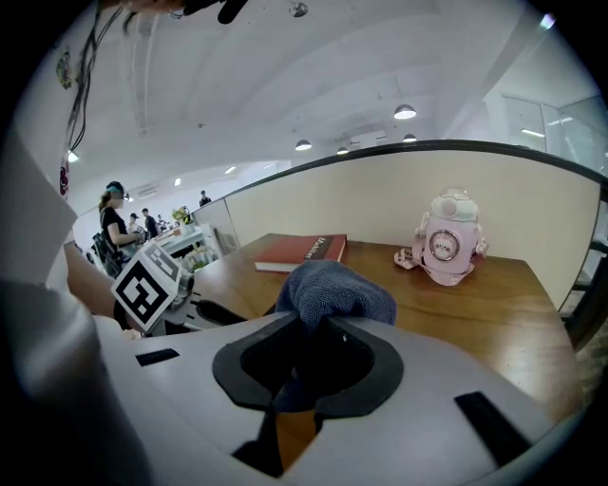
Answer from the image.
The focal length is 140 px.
The spot at pixel <426, 307> lies at roughly 18.9 cm from the camera.
Between the spot at pixel <218, 161> and the cloth at <334, 292>, the object deeper in the scene is the spot at pixel <218, 161>.
In the real scene, the cloth at <334, 292> and the spot at pixel <303, 174> are separated by 47.2 cm, point to point.
The spot at pixel <430, 318> appears at a camera distance of 16.7 cm.
The distance separating the spot at pixel <218, 161> and the spot at pixel <415, 147> is roughly 489.5 cm.
